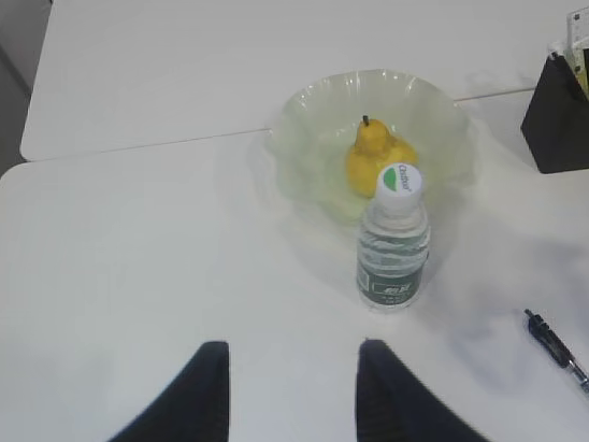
- Teleop here, how wide is the bottle near column 394, row 225 so I can set the jaws, in millimetres?
- 55mm
